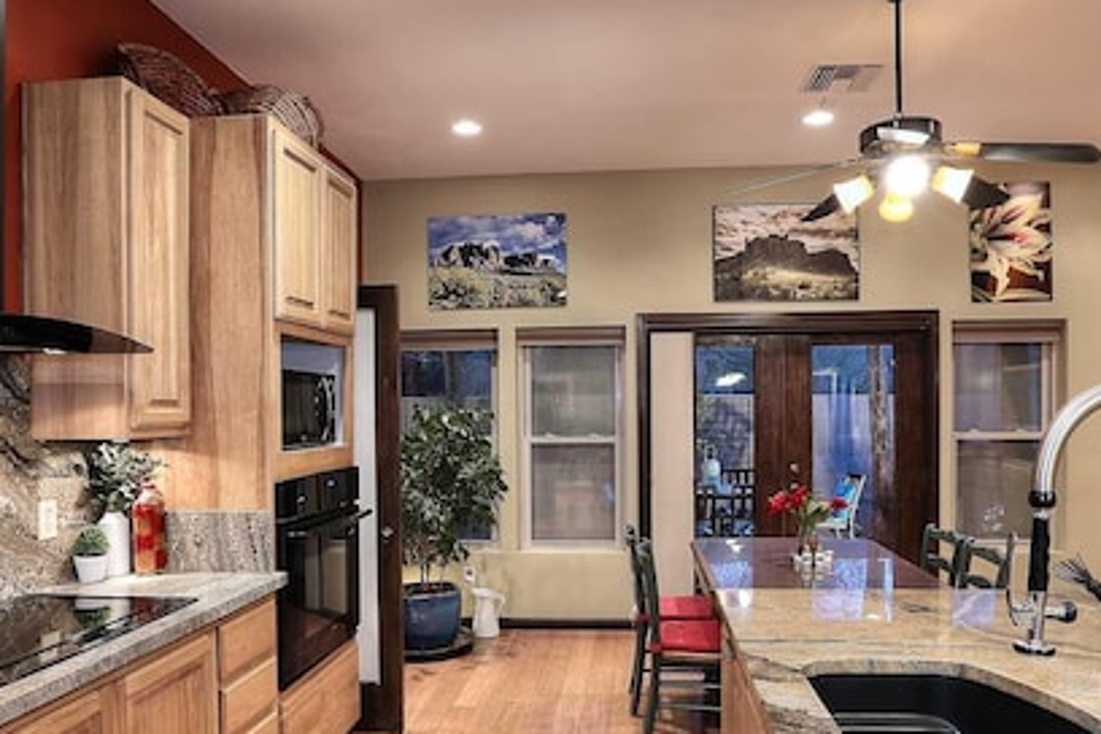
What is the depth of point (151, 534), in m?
3.05
